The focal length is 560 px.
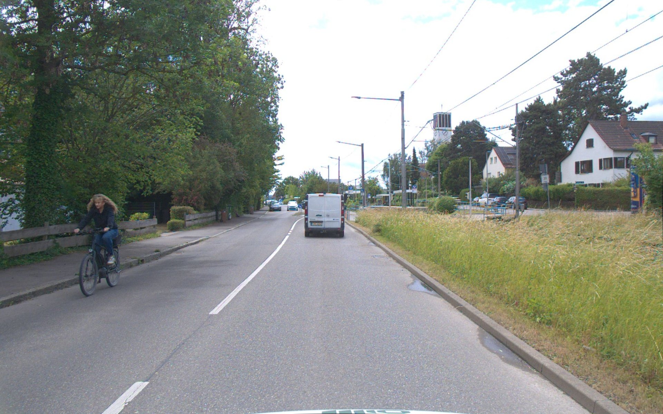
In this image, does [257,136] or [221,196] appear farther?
[257,136]

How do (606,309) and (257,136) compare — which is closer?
(606,309)

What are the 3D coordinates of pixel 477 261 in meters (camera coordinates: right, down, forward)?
(2.64, 1.04, 10.50)

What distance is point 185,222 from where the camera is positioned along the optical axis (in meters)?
31.5

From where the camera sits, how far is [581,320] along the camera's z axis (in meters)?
6.08

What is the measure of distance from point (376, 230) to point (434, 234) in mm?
7242

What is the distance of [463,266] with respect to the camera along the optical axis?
11.0m

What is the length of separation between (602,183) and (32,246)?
64.6 meters

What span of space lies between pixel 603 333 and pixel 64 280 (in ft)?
32.7

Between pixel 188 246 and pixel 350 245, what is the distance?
629 cm

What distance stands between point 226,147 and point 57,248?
23.9m

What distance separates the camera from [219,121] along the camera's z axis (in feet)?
142

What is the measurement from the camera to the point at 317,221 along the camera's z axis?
81.0ft

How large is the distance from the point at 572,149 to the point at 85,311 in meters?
71.2

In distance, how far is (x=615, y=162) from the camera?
6352 cm

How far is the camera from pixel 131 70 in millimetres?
16874

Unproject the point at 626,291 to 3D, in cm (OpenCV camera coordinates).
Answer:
(323, 94, 622)

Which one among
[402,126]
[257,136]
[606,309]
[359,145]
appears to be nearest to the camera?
[606,309]

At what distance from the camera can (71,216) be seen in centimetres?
1761

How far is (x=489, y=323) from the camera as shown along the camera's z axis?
22.9ft

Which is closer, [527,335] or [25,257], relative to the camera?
[527,335]

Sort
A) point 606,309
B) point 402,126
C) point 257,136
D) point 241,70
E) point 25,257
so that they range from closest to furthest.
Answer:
point 606,309 → point 25,257 → point 241,70 → point 402,126 → point 257,136

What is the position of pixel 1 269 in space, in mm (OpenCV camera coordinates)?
(-7693, 1437, 12788)
